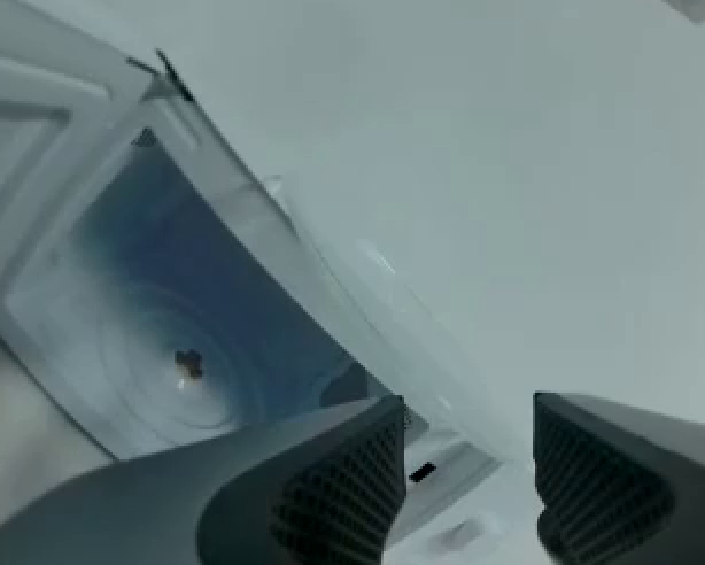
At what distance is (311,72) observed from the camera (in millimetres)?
495

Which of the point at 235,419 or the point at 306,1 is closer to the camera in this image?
the point at 235,419

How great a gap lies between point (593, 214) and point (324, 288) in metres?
0.571

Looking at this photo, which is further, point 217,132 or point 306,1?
point 306,1

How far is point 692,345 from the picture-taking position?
0.599 meters

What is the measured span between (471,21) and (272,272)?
549mm

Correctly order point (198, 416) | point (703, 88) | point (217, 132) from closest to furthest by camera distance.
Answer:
point (217, 132) < point (198, 416) < point (703, 88)

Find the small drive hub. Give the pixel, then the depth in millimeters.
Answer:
[187, 368], 372 millimeters

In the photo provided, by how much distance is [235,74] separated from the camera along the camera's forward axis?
19.49 inches

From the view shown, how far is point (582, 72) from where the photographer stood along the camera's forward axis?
18.67 inches

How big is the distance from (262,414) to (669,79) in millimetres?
980

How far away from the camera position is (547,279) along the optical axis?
0.559 m

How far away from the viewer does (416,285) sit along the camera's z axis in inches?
22.22

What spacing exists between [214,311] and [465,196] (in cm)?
40.3

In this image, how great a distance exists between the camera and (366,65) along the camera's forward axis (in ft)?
1.610

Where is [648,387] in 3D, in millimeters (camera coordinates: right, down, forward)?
(677, 286, 619)

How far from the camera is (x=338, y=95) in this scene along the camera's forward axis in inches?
19.80

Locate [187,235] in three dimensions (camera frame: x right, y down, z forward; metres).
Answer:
(-0.217, -0.056, 0.466)
